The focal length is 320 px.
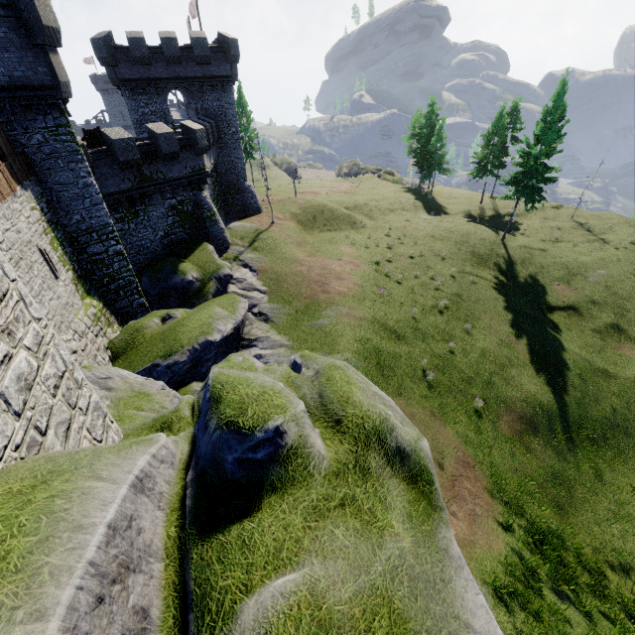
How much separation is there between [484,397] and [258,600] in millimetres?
21457

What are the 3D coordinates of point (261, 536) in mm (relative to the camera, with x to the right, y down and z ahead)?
(-514, 2005, 2910)

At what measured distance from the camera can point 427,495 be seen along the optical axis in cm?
415

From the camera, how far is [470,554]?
11.8m

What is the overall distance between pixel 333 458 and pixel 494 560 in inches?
503

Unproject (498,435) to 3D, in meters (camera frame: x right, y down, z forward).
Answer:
(10.73, 6.97, 18.81)

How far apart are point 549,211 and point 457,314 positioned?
3424cm

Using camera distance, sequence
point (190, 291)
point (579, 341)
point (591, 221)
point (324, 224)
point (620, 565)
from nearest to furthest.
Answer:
1. point (620, 565)
2. point (190, 291)
3. point (579, 341)
4. point (324, 224)
5. point (591, 221)

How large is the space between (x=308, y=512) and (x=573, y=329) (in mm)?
32681

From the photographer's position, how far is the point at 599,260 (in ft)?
109

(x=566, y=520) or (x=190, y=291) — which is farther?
(x=190, y=291)

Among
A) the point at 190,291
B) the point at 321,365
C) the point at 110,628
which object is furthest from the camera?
the point at 190,291

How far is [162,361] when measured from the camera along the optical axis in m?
15.7

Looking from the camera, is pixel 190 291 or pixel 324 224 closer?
pixel 190 291

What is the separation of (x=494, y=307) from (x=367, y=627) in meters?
30.1

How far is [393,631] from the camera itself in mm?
2316

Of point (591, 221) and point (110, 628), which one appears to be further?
point (591, 221)

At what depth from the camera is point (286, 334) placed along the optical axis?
20.8m

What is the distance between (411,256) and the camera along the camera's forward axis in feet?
105

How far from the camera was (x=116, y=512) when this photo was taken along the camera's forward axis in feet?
9.45

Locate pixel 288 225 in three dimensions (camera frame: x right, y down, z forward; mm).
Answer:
(-3166, -9927, 34344)

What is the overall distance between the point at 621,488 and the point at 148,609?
25.6 meters

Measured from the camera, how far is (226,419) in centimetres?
340
